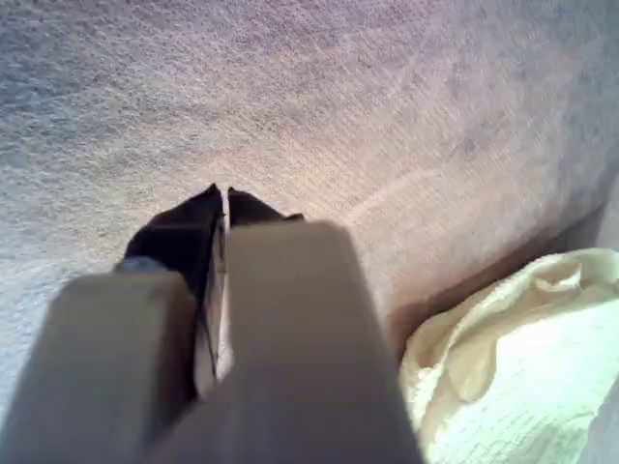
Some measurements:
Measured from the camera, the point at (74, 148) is 0.08 m away.
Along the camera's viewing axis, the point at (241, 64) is 0.09 m out.
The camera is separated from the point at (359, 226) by 0.13 m.
